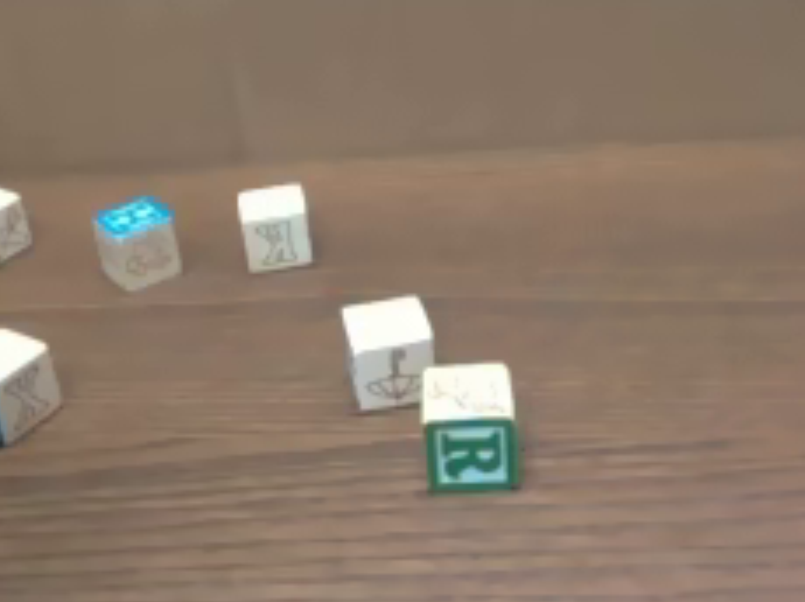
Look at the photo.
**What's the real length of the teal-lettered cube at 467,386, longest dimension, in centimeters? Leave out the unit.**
4

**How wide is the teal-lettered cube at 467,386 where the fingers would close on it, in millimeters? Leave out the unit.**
30

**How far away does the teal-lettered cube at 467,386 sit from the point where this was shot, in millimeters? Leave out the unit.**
386

